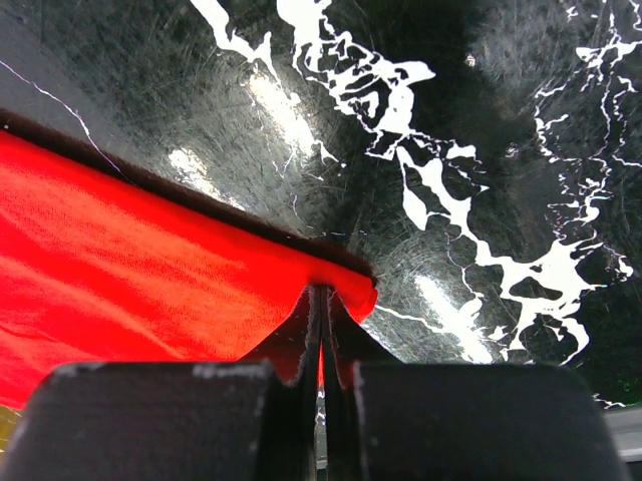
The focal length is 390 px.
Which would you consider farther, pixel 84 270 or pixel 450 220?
pixel 84 270

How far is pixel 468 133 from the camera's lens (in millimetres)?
107

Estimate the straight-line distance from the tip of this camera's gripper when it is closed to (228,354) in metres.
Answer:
0.07

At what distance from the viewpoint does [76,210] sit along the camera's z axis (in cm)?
13.7

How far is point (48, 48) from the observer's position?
11.0 cm

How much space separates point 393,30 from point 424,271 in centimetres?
8.0

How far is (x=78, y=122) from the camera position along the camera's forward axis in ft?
0.41

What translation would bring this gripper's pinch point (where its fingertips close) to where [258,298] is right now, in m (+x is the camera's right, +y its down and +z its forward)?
(-0.024, 0.002, 0.005)

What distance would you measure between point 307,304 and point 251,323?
0.05 metres

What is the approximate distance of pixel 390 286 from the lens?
0.488 feet

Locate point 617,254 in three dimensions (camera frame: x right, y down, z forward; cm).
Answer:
(9.3, 0.3, 12.4)

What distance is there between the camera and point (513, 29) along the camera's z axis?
9.0 centimetres

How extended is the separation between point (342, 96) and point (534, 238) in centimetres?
7.6

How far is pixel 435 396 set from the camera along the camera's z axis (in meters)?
0.03

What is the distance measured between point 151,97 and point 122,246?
0.06m

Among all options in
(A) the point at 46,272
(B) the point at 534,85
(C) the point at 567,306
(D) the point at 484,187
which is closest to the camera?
(B) the point at 534,85

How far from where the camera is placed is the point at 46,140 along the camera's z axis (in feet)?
0.43

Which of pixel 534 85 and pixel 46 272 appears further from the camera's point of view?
pixel 46 272

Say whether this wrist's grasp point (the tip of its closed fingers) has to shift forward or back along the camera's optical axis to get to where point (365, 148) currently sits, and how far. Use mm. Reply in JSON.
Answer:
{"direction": "back", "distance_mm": 34}

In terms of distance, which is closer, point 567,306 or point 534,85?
point 534,85

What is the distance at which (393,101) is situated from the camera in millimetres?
105

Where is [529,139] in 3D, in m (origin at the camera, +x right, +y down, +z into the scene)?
(0.055, -0.028, 0.106)

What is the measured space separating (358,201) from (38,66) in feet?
0.34

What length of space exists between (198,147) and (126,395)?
103mm

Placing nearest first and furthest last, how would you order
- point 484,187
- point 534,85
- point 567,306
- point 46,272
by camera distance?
point 534,85 → point 484,187 → point 567,306 → point 46,272

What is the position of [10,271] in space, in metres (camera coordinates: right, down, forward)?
(-0.135, 0.011, 0.166)

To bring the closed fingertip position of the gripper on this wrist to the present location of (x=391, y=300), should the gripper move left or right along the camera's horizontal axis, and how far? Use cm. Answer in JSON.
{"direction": "right", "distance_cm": 2.8}
